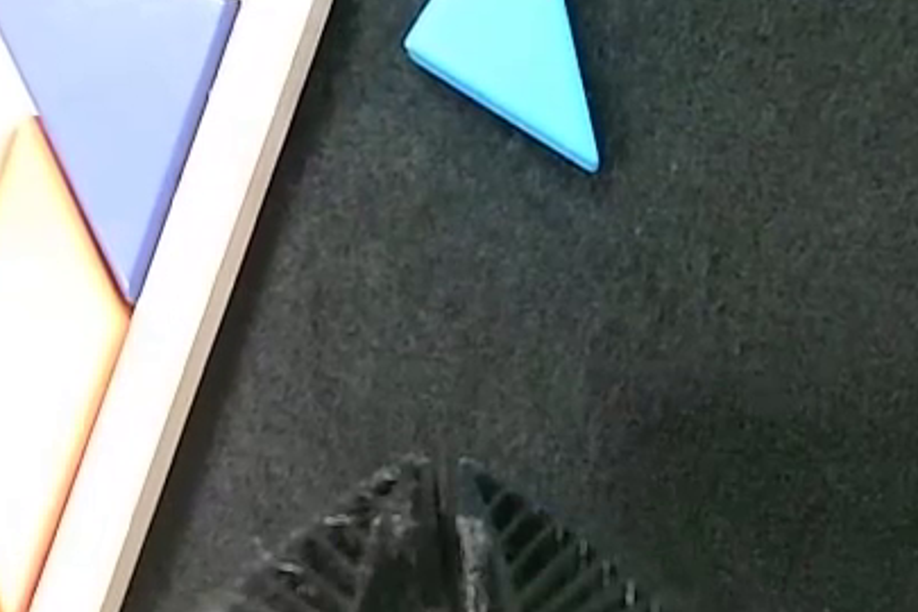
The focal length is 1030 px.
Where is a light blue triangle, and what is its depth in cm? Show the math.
Location: (511, 21)
Edge pixels: (403, 44), (567, 9)
Size in pixels = √((567 - 403)² + (44 - 9)²) = 168 px
Real size ≈ 2.5 cm
Depth = focal length × real size / size in pixels = 1030 × 2.5 / 168 = 15.3 cm
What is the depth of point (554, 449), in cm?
16.0
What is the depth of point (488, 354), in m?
0.160
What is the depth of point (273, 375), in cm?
16.1
